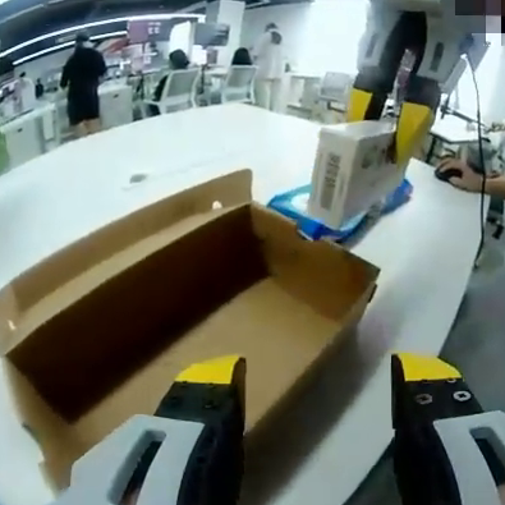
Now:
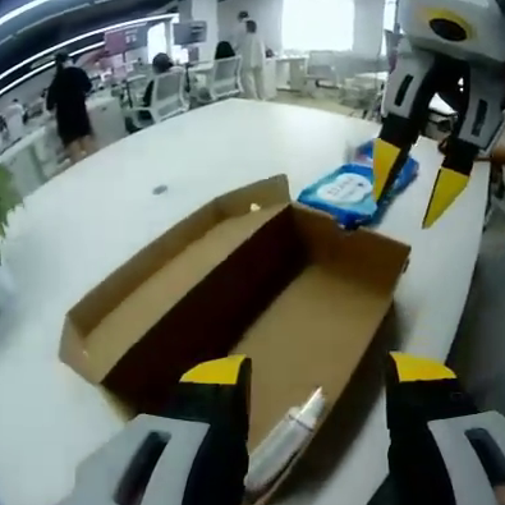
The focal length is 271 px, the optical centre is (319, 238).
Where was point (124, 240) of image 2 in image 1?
[90, 221]
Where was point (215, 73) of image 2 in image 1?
[229, 79]
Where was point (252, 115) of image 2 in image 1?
[251, 121]
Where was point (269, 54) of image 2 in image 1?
[286, 68]
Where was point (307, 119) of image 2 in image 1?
[305, 131]
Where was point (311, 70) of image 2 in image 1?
[324, 91]
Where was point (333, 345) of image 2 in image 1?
[270, 371]
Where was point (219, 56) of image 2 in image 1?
[236, 62]
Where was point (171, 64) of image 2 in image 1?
[188, 63]
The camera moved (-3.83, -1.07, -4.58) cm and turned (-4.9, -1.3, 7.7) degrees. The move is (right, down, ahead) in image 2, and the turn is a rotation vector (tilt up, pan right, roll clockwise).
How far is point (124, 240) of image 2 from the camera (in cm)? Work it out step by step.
Same point in image 1: (90, 221)
Lens distortion: too large to triangulate
Estimated depth ≈ 38.8 cm
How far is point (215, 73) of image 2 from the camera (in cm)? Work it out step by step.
Same point in image 1: (229, 79)
Lens distortion: too large to triangulate
Estimated depth ≈ 253.5 cm
